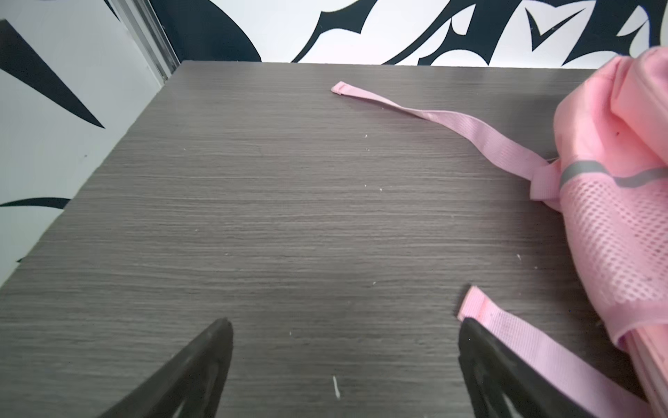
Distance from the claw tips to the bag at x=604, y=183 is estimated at 19.0 centimetres.
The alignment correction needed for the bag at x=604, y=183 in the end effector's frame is 17.2 centimetres to the right and 2.9 centimetres up.
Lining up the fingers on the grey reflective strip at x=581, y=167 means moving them 16.5 centimetres to the right and 3.5 centimetres up.
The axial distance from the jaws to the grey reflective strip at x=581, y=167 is 8.7 centimetres.
